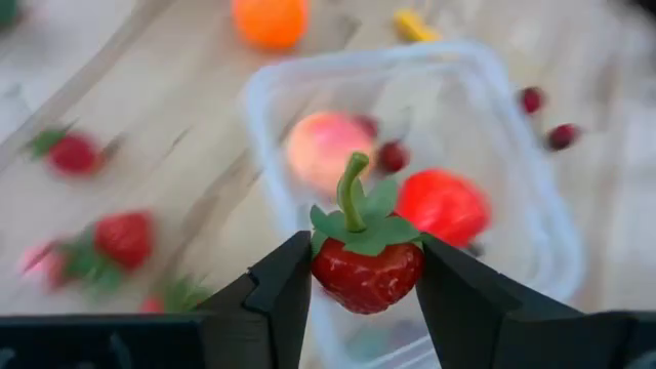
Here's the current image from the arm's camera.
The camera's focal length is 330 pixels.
As far as I can tell, point column 437, row 121 is 0.28 m from the camera.
From point column 437, row 121 to point column 78, row 39 it is 0.27 m.
Point column 427, row 244 and point column 478, row 154 sit about 0.22 m from each other.
